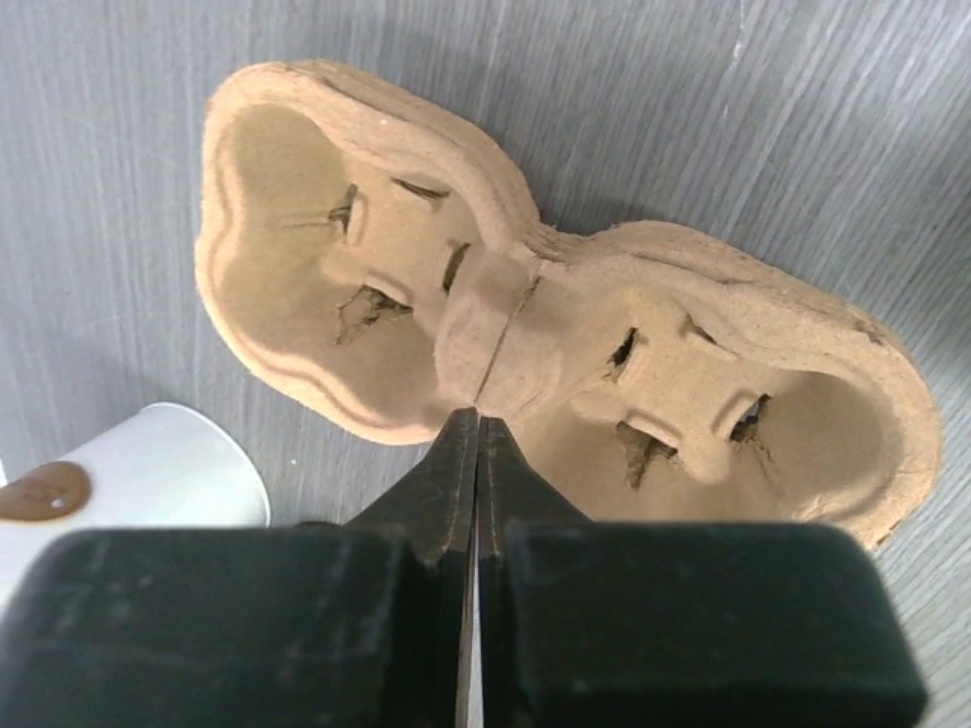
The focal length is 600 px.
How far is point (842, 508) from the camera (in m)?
0.15
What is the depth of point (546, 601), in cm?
3.3
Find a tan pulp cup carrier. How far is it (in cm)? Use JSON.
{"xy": [383, 273], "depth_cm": 22.2}
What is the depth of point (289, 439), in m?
0.31
